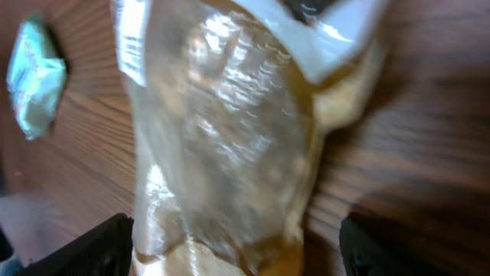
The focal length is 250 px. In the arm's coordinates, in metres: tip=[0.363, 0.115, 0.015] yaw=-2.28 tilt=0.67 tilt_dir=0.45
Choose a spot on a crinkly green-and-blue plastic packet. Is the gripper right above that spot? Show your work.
Crinkly green-and-blue plastic packet: at (36, 73)
Spot straight below the gripper: (256, 218)
Offset right in the picture ≈ -0.254 m
Offset up in the picture ≈ 0.068 m
Picture right, in the arm's axes = (cos(yaw), sin(yaw)) = (cos(-2.28), sin(-2.28)) = (-0.651, -0.759)
Picture up, in the arm's axes = (-sin(yaw), cos(yaw)) = (0.759, -0.651)
Move = offset right × picture right + offset up × picture up = -0.254 × (-0.651, -0.759) + 0.068 × (0.759, -0.651) = (0.217, 0.149) m
New position = tip + move = (0.363, 0.115) + (0.217, 0.149) = (0.580, 0.264) m
Length of the move = √(0.217² + 0.149²) = 0.263 m
Lined up (within 0.02 m)? 0.263 ≥ 0.02, so no
